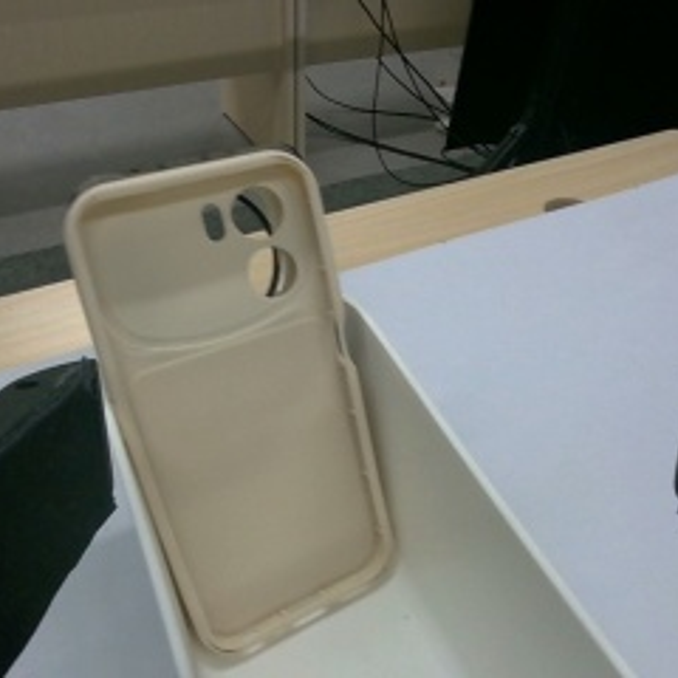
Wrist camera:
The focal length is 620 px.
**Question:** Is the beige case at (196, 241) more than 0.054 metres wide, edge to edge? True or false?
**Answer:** True

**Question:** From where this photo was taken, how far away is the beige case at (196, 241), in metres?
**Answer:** 0.203 metres

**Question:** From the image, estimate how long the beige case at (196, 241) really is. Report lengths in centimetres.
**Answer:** 17.2 centimetres

